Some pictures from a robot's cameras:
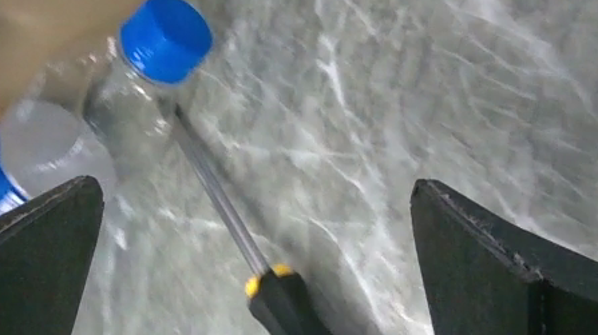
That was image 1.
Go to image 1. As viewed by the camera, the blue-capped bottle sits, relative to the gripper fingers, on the left.
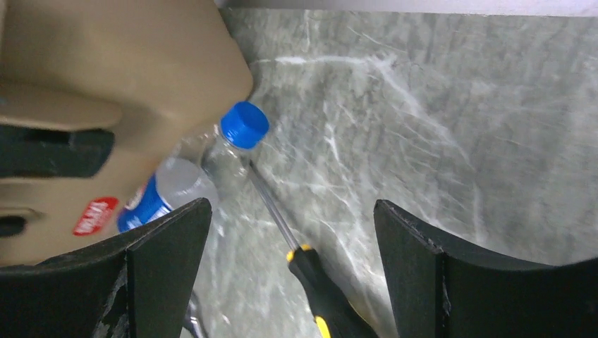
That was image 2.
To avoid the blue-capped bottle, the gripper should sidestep right.
